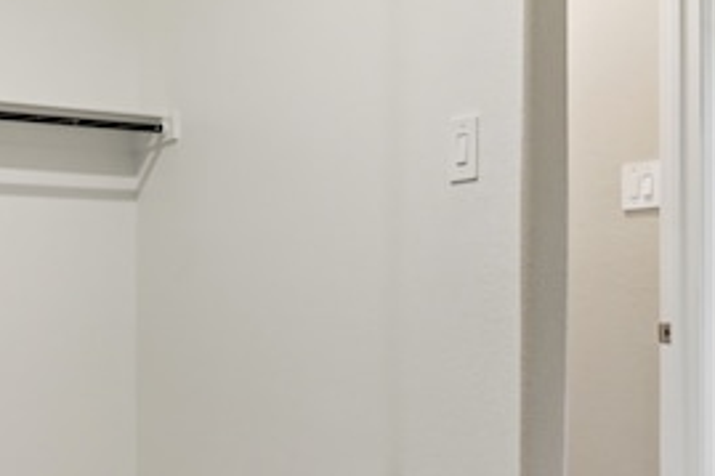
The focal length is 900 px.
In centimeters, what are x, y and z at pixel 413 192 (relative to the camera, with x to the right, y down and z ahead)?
(10, -9, 183)

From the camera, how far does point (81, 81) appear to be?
295cm

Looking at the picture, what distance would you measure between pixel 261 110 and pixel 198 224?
1.52ft

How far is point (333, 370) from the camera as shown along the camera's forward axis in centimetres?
203

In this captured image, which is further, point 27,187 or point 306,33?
point 27,187

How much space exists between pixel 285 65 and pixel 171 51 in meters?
0.72

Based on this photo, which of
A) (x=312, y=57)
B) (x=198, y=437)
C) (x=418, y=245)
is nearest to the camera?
(x=418, y=245)

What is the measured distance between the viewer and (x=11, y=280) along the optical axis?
9.08ft

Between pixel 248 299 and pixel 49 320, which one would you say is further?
pixel 49 320

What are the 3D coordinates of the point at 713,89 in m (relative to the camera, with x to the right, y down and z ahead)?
(0.83, -0.35, 2.33)

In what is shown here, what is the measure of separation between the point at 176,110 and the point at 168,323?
67cm

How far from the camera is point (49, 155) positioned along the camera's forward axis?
2.86m

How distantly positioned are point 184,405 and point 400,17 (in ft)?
4.53

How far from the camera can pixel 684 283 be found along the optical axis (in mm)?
2317

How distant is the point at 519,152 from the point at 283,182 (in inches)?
31.5

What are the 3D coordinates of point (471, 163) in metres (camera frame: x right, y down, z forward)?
(0.20, -0.13, 1.69)

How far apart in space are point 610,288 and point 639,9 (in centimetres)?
75

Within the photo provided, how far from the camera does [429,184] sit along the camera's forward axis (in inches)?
70.5

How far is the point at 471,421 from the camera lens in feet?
5.49

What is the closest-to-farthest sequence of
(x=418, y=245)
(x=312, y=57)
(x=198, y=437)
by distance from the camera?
(x=418, y=245) → (x=312, y=57) → (x=198, y=437)

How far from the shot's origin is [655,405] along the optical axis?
2.44m

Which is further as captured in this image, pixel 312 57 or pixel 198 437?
pixel 198 437

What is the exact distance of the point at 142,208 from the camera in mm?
2993
